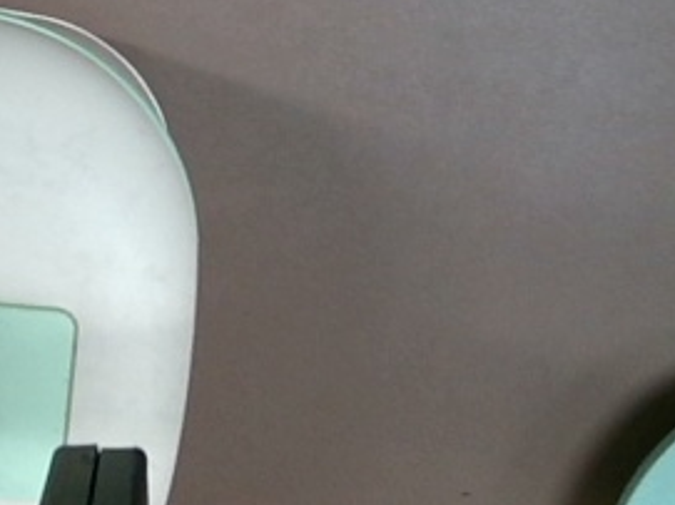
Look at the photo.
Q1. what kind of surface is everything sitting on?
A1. plain brownish-grey surface

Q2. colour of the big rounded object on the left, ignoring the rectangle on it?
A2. white

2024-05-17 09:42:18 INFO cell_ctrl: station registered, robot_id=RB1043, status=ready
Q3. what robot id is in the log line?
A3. RB1043

Q4. Has the pale green rectangular button at (16, 399) got more than 50 cm of space between it and the camera? Reply YES or NO.
A4. NO.

Q5. what's the real distance the pale green rectangular button at (16, 399) to point (506, 202)
A5. About 25.2 cm.

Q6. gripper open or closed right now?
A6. closed

